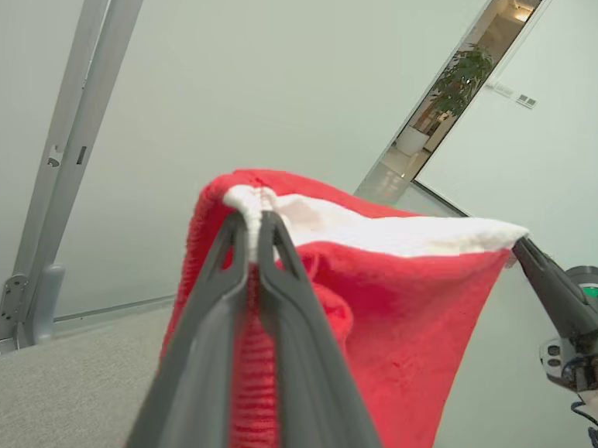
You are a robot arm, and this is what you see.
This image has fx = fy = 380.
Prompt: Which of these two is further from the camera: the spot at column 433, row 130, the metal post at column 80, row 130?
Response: spot at column 433, row 130

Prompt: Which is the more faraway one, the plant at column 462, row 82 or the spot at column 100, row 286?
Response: plant at column 462, row 82

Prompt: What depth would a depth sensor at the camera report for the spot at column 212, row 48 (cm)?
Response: 59.2

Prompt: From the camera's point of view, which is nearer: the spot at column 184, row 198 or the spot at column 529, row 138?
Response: spot at column 184, row 198

